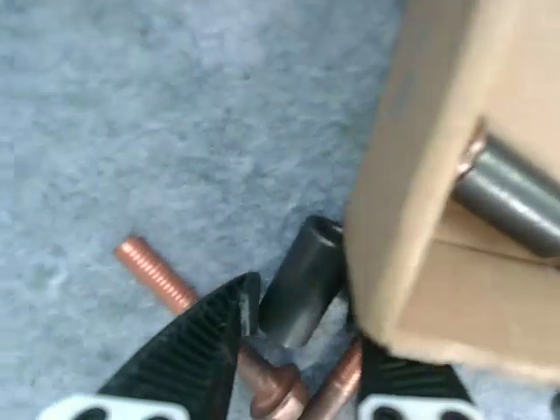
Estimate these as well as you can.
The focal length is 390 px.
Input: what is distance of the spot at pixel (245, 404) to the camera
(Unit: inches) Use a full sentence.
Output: The range from the camera to the spot at pixel (245, 404) is 5.4 inches.
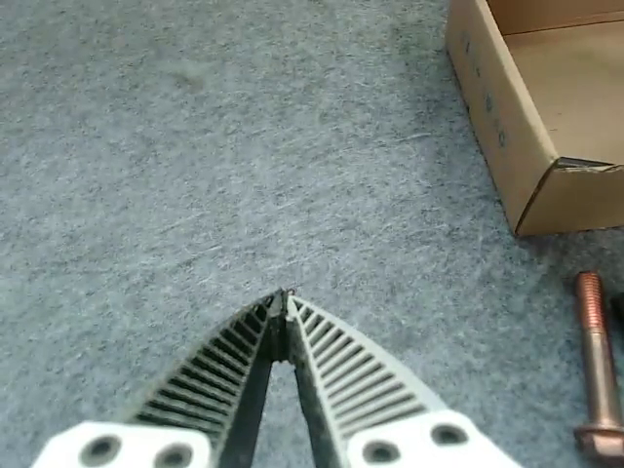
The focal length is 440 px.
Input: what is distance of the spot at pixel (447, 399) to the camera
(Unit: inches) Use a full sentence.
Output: The range from the camera to the spot at pixel (447, 399) is 6.7 inches.
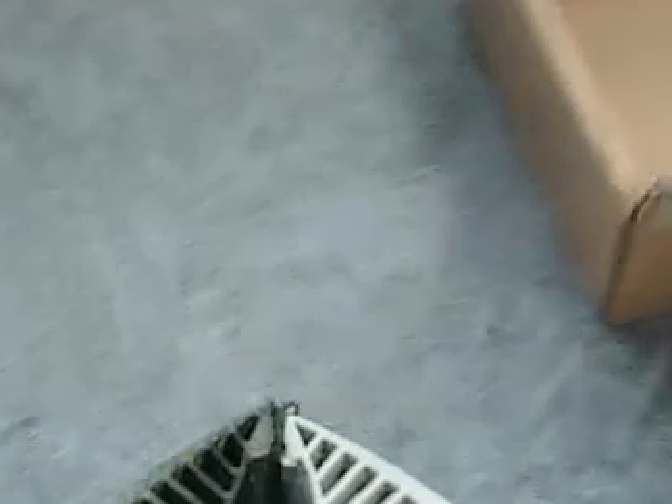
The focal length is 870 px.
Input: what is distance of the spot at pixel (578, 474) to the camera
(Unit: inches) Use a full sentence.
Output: The range from the camera to the spot at pixel (578, 474) is 8.2 inches.
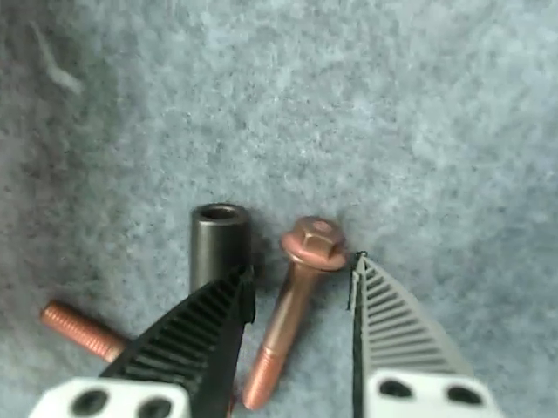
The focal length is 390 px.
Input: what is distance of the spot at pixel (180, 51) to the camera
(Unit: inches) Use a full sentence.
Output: The range from the camera to the spot at pixel (180, 51) is 4.4 inches.
